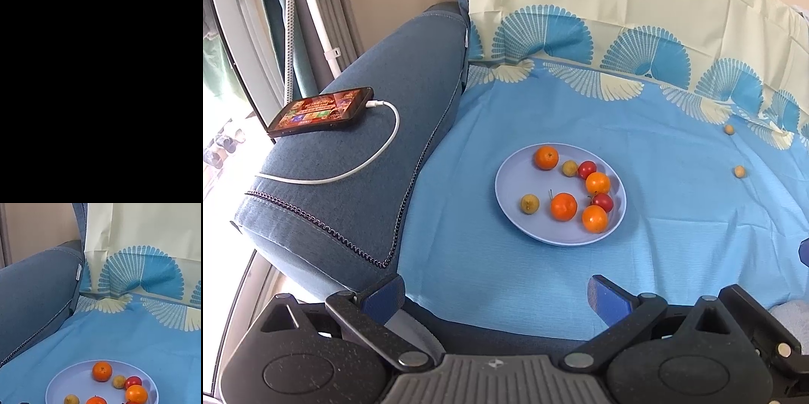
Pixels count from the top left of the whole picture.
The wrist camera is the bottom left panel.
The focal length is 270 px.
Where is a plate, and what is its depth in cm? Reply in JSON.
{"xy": [56, 390], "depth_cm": 46.5}
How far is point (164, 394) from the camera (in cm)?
47.7
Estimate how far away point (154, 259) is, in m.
0.729
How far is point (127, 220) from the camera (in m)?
0.719
